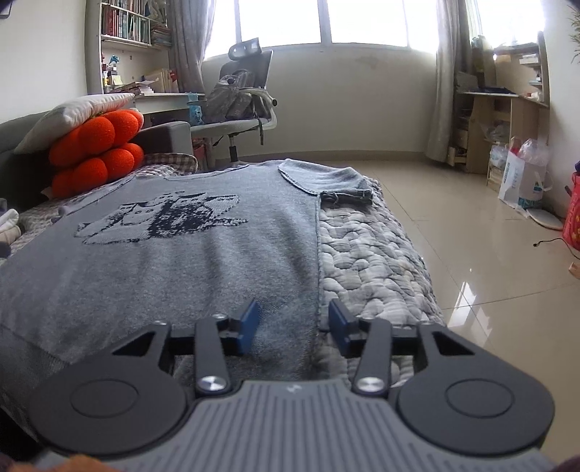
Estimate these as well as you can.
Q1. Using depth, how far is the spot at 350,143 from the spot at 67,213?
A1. around 2340 millimeters

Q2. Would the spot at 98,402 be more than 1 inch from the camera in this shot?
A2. yes

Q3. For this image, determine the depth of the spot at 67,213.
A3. around 389 millimeters

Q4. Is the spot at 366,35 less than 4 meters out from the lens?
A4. yes

